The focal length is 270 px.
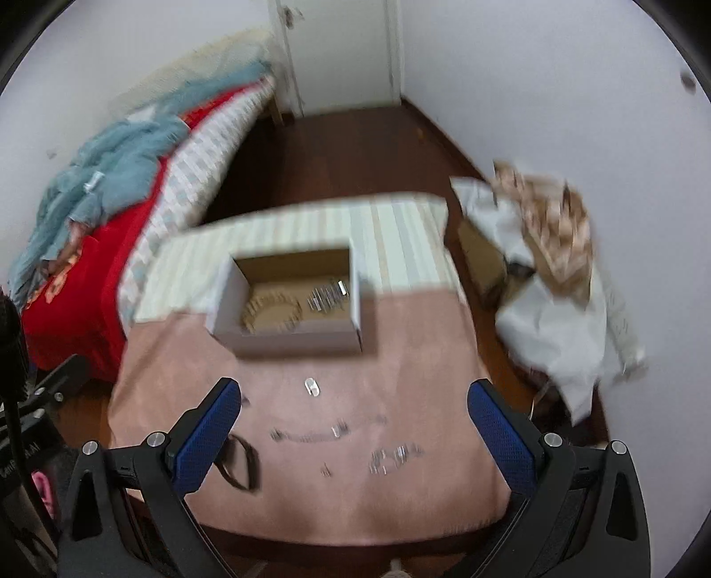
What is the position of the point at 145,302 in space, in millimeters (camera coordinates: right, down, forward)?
(-410, 0, 427)

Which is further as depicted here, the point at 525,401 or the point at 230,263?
the point at 525,401

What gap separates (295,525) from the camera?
23.3 cm

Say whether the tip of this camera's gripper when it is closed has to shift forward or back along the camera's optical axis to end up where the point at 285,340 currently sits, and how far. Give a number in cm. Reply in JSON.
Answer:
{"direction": "forward", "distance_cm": 18.6}

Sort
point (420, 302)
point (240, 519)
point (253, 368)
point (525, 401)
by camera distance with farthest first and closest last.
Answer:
point (525, 401)
point (420, 302)
point (253, 368)
point (240, 519)

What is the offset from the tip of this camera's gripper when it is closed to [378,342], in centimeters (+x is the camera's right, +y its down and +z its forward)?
(3.2, 1.5, 22.1)

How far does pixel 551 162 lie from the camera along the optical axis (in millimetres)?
628

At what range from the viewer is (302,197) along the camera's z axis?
126.8 cm

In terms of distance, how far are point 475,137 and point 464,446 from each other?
4.402 ft

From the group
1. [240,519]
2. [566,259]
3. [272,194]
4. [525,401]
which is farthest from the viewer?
[272,194]

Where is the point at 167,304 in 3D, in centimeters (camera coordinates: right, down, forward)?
(-34.0, 0.4, 41.9)

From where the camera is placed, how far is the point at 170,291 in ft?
1.428

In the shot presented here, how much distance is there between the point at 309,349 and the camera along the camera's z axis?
13.39 inches

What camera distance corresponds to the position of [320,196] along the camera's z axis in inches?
49.59

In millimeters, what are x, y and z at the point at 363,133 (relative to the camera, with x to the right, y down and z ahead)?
(70, -1157, 1622)

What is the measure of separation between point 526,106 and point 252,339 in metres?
1.068

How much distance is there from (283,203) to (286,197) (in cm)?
5.1

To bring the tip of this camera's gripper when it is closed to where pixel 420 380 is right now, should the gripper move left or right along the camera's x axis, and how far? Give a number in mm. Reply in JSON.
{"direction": "right", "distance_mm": 80}

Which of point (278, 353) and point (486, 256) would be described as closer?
point (278, 353)

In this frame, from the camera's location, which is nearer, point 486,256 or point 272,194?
point 486,256

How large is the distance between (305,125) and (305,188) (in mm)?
974

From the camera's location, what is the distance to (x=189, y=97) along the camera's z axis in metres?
1.259

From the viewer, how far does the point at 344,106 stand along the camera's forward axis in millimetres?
1940

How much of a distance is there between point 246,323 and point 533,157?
3.325 feet

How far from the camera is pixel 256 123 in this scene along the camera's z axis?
6.262 feet

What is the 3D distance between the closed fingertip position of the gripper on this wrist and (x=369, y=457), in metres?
0.202

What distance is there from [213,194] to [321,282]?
550 mm
